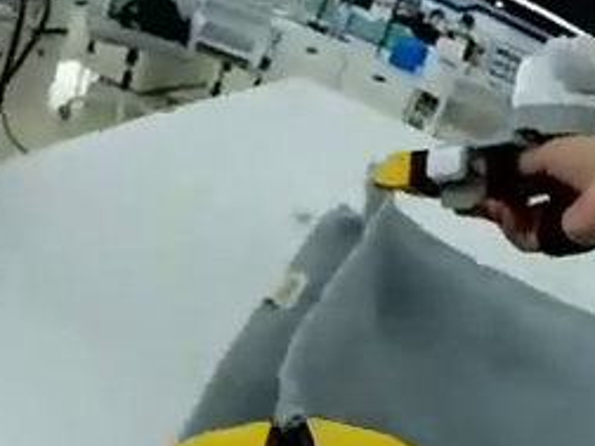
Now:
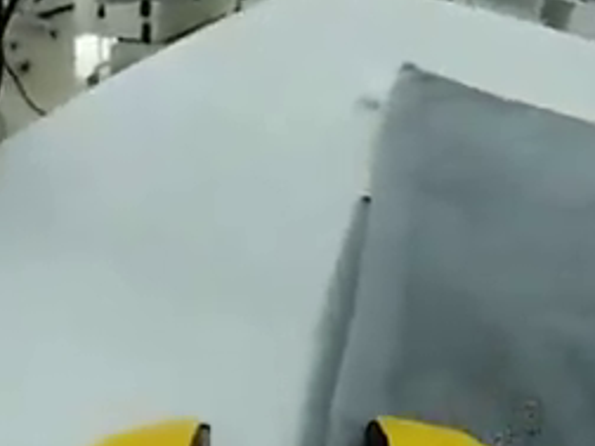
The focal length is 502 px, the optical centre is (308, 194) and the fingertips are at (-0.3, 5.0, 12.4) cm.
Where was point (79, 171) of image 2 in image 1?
[46, 216]
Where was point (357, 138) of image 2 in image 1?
[284, 245]
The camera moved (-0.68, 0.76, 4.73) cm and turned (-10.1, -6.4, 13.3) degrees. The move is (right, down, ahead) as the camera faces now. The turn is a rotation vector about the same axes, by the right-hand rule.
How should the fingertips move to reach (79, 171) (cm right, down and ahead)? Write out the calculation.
Match in image 1: (46, 216)
Lens distortion: too large to triangulate
Depth ~ 23.7 cm
Right of the camera ~ -11.7 cm
Down from the camera ~ -1.2 cm
Offset = (right, down, depth) - fingertips = (-11.7, -1.2, 23.7) - (-0.3, 5.0, 12.4) = (-11.4, -6.2, 11.3) cm
Would the fingertips close on that exact spot? no
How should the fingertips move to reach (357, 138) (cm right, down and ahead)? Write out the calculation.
Match in image 1: (284, 245)
Lens distortion: too large to triangulate
Depth ~ 30.5 cm
Right of the camera = (x - centre x) * depth / focal length = (357 - 308) * 30.5 / 502 = 3.0 cm
Down from the camera = (y - centre y) * depth / focal length = (138 - 194) * 30.5 / 502 = -3.4 cm
Offset = (right, down, depth) - fingertips = (3.0, -3.4, 30.5) - (-0.3, 5.0, 12.4) = (3.3, -8.4, 18.1) cm
Would the fingertips close on that exact spot? no
